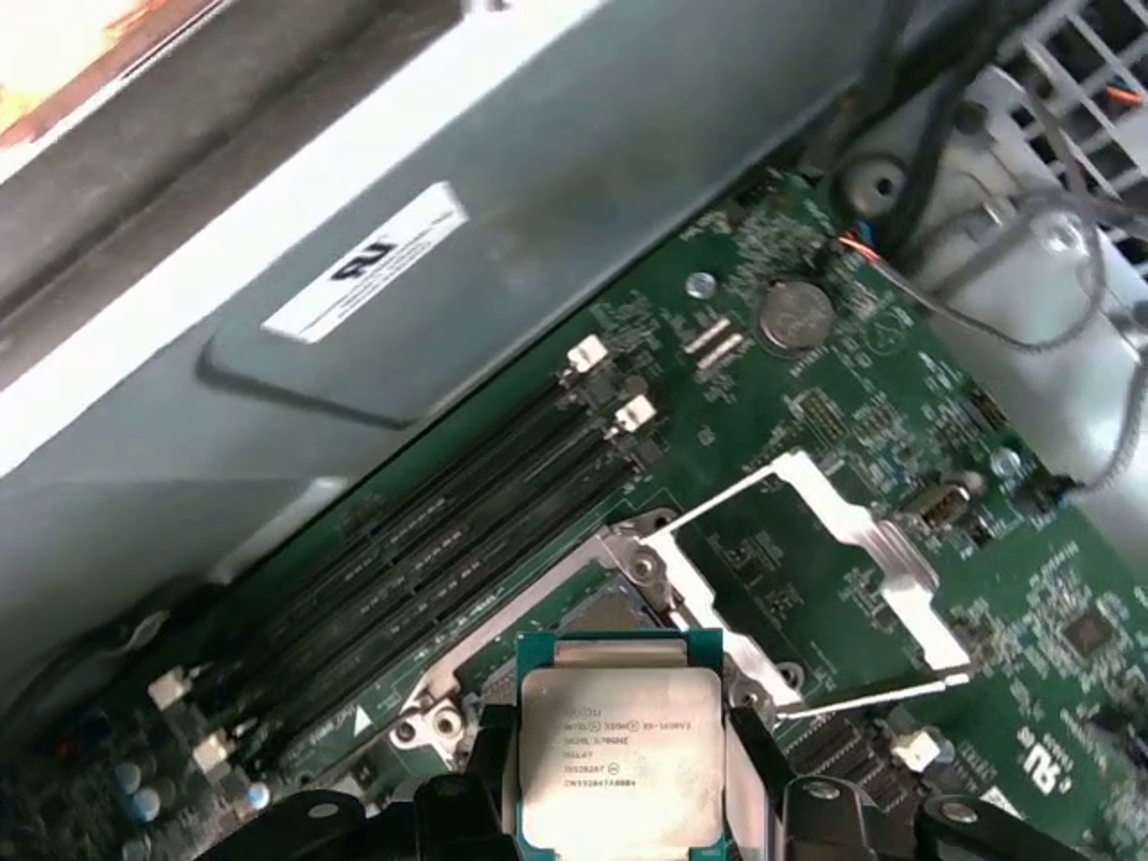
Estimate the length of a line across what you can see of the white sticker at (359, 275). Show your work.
Physical size ≈ 3.1 cm
Endpoints: (284, 337), (455, 197)
Size in the image = sqrt((455 - 284)^2 + (337 - 197)^2) = 221 px
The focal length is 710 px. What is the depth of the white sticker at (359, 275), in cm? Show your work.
Distance from the camera = focal length * physical size / size in the image = 710 * 3.1 / 221 = 10.0 cm
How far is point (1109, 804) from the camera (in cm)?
19.7
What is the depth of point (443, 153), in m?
0.09
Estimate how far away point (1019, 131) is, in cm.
21.2
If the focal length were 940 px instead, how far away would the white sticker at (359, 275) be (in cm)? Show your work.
Distance from the camera = focal length * physical size / size in the image = 940 * 3.1 / 221 = 13.2 cm
